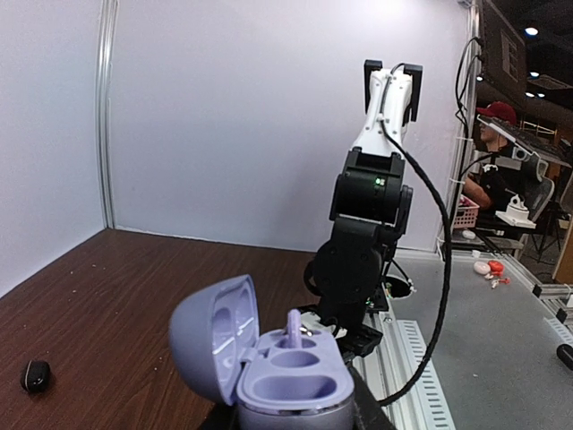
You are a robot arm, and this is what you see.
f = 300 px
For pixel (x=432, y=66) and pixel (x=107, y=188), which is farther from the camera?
pixel (x=107, y=188)
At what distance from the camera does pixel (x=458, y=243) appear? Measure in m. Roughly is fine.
0.89 m
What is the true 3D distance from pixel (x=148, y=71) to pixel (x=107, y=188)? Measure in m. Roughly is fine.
0.39 m
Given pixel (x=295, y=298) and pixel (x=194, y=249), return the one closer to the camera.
pixel (x=295, y=298)
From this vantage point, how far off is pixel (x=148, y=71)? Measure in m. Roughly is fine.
0.72 m
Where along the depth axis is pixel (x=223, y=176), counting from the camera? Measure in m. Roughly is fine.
0.80 m
